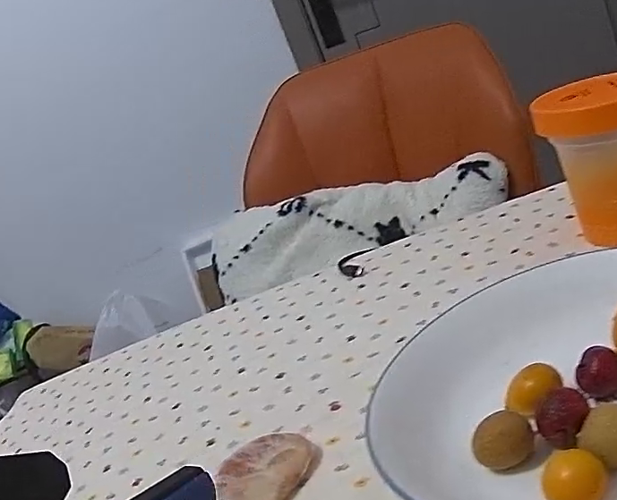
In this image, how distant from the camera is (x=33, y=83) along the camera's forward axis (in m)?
1.810

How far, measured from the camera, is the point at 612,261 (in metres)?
0.341

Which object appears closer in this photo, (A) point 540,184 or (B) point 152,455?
(B) point 152,455

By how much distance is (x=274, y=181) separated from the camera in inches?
42.65

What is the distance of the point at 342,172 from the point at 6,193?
50.95 inches

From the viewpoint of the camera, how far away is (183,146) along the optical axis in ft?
6.093

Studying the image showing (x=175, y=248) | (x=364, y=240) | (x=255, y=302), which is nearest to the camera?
(x=255, y=302)

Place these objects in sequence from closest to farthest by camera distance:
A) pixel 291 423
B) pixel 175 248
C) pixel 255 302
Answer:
pixel 291 423, pixel 255 302, pixel 175 248

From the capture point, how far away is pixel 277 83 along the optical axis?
1.794 metres

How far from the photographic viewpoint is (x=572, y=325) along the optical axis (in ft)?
1.113

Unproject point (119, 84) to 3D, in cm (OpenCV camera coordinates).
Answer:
(-54.4, -46.9, 180.7)

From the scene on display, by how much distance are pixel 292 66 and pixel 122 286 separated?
82.0 centimetres

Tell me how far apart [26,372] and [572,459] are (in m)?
1.914

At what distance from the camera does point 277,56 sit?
1770mm

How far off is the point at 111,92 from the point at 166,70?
6.77 inches

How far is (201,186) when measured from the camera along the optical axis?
6.204 feet

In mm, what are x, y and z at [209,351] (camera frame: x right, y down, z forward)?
(-86, 85, 567)

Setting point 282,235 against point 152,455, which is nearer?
point 152,455

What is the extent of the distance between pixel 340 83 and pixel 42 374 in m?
1.306

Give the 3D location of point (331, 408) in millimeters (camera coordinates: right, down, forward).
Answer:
(13, 96, 399)

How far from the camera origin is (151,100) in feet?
5.966

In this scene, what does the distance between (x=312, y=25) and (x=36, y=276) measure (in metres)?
1.123

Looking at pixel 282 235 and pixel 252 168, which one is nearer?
pixel 282 235
